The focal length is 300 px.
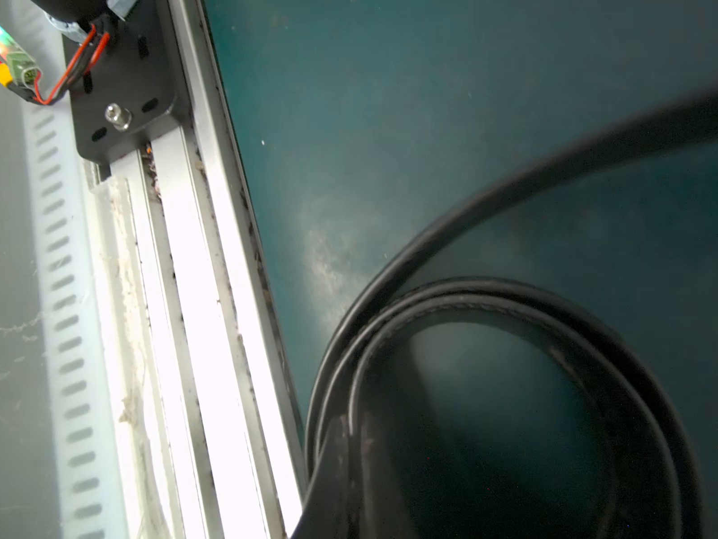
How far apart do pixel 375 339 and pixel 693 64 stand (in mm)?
159

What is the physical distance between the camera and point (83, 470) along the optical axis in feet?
0.488

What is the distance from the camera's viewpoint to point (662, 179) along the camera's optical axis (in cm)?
12.2

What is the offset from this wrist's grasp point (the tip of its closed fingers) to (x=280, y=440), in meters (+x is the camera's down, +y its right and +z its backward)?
(0.022, -0.030, -0.038)

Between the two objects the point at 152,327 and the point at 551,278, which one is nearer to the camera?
the point at 551,278

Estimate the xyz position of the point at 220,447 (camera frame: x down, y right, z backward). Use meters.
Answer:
(0.077, -0.065, -0.138)

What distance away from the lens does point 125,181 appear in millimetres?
166

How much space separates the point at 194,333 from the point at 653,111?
8.56 inches

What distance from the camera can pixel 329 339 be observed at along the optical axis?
138 millimetres

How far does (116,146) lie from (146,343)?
104 mm

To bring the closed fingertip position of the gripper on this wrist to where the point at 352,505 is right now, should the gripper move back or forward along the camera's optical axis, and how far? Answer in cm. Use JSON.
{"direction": "back", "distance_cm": 3.1}

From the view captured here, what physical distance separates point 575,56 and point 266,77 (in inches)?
5.76

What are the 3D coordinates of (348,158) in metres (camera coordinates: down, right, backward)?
(-0.051, -0.006, -0.147)

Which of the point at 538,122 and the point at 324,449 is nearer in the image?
the point at 324,449

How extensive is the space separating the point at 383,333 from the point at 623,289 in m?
0.091

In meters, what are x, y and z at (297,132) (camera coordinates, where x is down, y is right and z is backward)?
(-0.066, -0.032, -0.154)

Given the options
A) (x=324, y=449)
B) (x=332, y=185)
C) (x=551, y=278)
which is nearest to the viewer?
(x=324, y=449)

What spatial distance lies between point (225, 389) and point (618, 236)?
17.7 centimetres

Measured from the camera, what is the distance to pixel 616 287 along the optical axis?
4.74 inches

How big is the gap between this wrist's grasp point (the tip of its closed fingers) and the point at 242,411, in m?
0.066

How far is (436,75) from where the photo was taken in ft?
0.471

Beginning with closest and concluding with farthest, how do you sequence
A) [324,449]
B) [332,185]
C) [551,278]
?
[324,449] < [551,278] < [332,185]

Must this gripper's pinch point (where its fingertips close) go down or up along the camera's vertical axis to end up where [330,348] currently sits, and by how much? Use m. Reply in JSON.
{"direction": "up", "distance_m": 0.020}

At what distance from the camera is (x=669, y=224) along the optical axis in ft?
0.393

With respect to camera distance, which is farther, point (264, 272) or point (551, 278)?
point (264, 272)

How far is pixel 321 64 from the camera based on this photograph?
0.156 meters

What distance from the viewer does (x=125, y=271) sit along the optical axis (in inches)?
6.24
